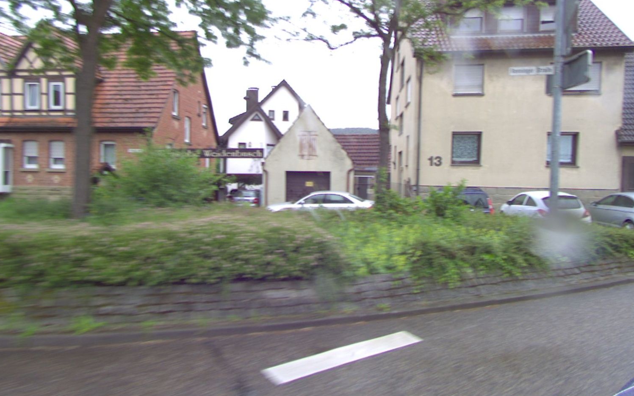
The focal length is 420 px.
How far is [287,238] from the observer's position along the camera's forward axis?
474 cm

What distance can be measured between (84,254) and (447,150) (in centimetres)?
1641

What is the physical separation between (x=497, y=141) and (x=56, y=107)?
2076cm

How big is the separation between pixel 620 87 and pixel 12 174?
90.1ft

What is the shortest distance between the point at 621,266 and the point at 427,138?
11.7 m

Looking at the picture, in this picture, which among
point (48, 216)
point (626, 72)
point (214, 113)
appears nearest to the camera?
point (48, 216)

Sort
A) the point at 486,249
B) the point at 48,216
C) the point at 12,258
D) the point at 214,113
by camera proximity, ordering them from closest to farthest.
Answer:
the point at 12,258
the point at 486,249
the point at 48,216
the point at 214,113

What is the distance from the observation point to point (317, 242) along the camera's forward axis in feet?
16.0

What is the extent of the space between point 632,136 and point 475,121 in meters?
5.83

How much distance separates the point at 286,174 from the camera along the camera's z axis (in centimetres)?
1917

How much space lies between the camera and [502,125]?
18015 mm

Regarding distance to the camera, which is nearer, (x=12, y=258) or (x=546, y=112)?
(x=12, y=258)

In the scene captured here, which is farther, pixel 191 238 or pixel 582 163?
pixel 582 163

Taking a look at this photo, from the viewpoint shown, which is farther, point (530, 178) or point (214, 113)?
point (214, 113)

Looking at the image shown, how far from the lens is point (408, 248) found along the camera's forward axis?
5.59 m

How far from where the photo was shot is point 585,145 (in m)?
17.8

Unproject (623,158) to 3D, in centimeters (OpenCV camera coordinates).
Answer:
(1224, -152, 1769)

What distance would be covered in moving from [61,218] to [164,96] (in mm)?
15690

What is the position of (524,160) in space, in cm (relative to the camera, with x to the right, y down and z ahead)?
(855, -150, 1802)

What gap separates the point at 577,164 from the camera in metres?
17.8

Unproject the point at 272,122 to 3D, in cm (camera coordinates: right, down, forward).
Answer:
(-381, -627, 3596)

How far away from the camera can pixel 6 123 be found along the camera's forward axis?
19535 millimetres

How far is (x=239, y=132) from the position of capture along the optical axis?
35.6 meters
